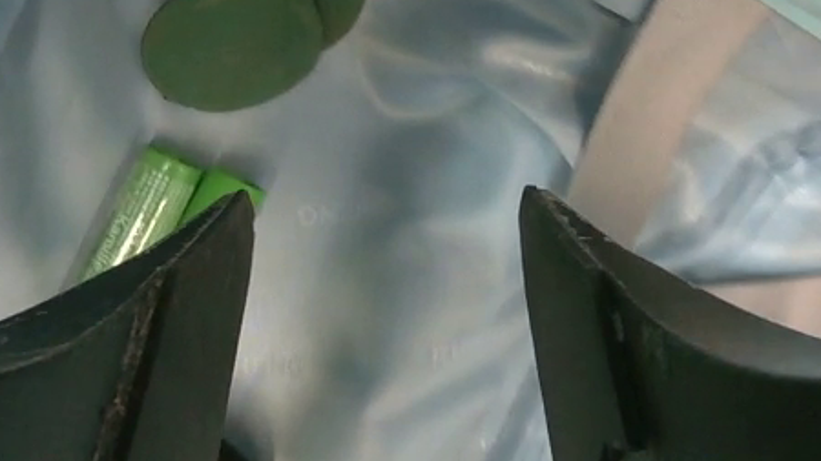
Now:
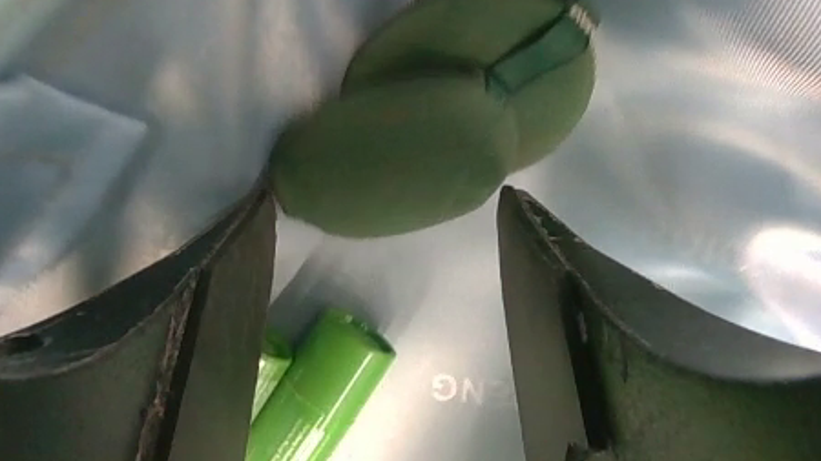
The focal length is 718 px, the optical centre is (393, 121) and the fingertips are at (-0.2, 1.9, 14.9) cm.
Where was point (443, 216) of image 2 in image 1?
[283, 86]
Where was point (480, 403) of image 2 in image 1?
[335, 223]
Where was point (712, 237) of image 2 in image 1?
[456, 54]
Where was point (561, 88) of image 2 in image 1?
out of view
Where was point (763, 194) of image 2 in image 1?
[484, 18]
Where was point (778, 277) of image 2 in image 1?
[502, 73]
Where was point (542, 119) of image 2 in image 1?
out of view
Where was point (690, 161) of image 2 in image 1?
[438, 8]
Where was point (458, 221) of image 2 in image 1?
[298, 87]
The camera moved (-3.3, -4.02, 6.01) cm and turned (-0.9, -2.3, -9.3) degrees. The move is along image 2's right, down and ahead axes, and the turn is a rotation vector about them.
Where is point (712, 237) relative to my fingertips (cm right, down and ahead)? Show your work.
In image 1: (456, 54)
Lens distortion: small
Without the rotation = (456, 54) rotated by (0.9, 2.3, 9.3) degrees = (496, 56)
Parallax in x = 496 - 712 = -216 px
Pixels from centre = 496 - 393 = 103 px
Depth = (focal length · move right - pixels from centre · move ahead) / parallax = (718 · (-3.3) - 103 · 6.01) / (-216) = (-2369.4 - 619.03) / (-216) = -2988.43 / (-216) = 13.8 cm
Right of the camera = (x - centre x) · depth / focal length = (712 - 393) · 13.8 / 718 = 6.1 cm
Down from the camera = (y - centre y) · depth / focal length = (237 - 121) · 13.8 / 718 = 2.2 cm
Offset = (right, down, depth) - fingertips = (6.1, 2.2, 13.8) - (-0.2, 1.9, 14.9) = (6.3, 0.3, -1.1) cm
Between the fingers? no
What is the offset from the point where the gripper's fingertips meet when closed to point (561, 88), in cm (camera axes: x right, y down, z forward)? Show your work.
In image 1: out of view, so can't triangulate
Estimated depth ≈ 13.5 cm
Right of the camera = (x - centre x) · depth / focal length = (561 - 393) · 13.5 / 718 = 3.2 cm
Down from the camera = (y - centre y) · depth / focal length = (88 - 121) · 13.5 / 718 = -0.6 cm
Offset = (right, down, depth) - fingertips = (3.2, -0.6, 13.5) - (-0.2, 1.9, 14.9) = (3.4, -2.5, -1.4) cm
Between the fingers? no
